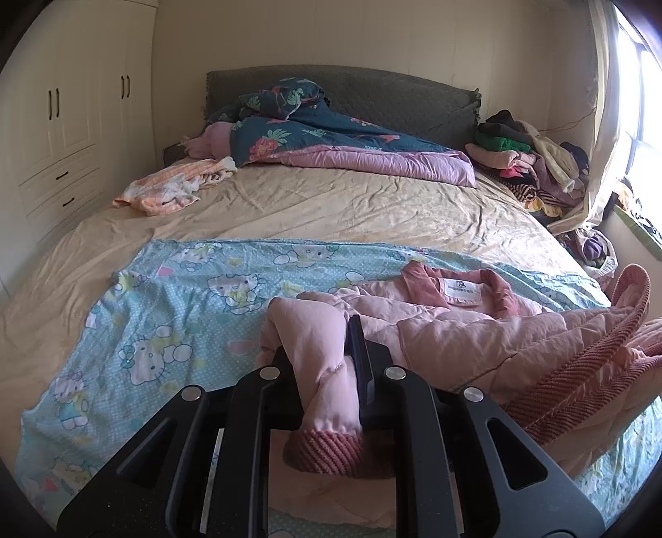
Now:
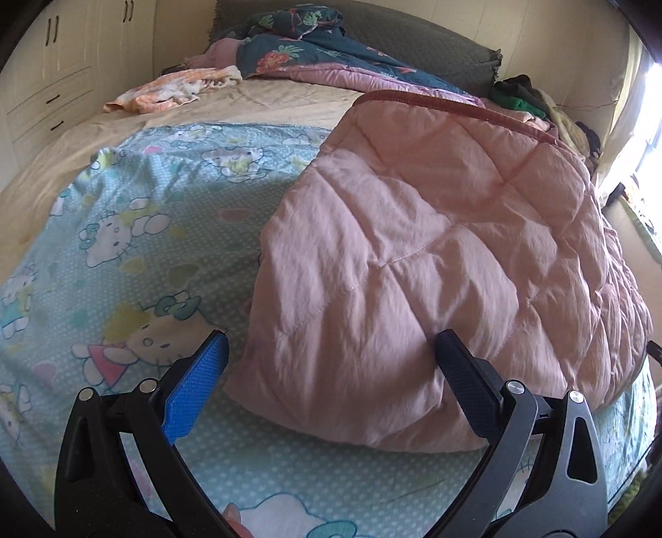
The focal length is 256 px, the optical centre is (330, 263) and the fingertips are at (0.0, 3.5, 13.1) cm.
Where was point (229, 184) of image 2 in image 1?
[233, 316]
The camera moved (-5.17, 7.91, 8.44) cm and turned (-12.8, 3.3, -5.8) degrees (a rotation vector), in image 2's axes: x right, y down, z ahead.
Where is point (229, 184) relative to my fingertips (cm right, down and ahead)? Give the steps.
Same point in image 1: (233, 316)
Lens distortion: too large to triangulate
Depth by eye ≈ 28.4 cm
Right of the camera ≈ -12.4 cm
Down from the camera ≈ -9.6 cm
Offset = (right, down, depth) - fingertips = (-12.4, -9.6, 28.4) - (0.0, 3.5, 13.1) = (-12.4, -13.1, 15.3) cm
Would closing now pinch that exact spot? no
